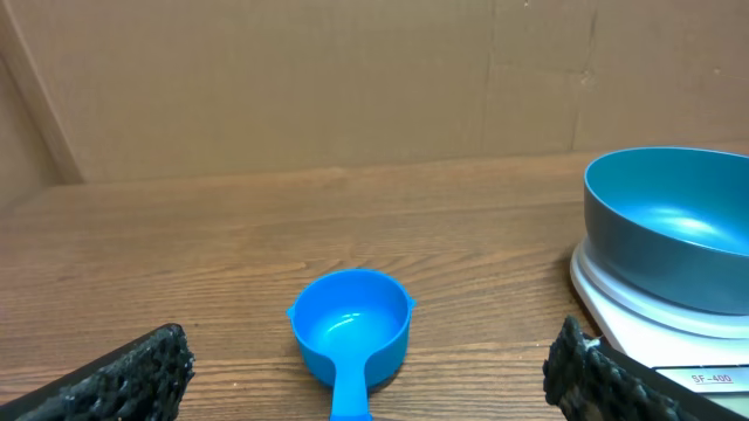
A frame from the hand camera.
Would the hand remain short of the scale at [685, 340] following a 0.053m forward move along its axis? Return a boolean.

true

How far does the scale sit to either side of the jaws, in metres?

0.214m to the right

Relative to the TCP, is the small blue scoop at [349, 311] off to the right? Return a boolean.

false

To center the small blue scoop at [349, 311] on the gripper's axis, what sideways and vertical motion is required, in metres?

0.022m to the left, 0.143m down

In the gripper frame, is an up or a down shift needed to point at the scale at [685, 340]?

down

